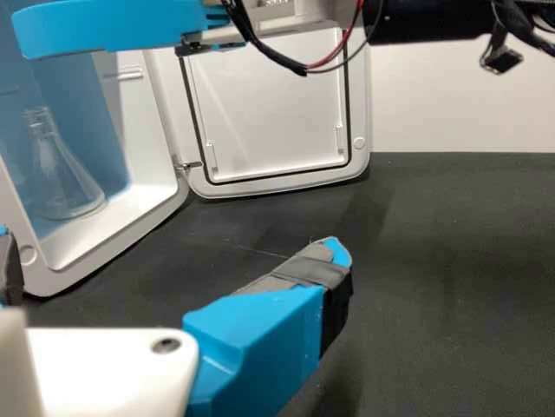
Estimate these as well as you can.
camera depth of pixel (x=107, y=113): 53.3 centimetres
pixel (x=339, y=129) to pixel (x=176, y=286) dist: 29.7 centimetres
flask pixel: (x=52, y=174)
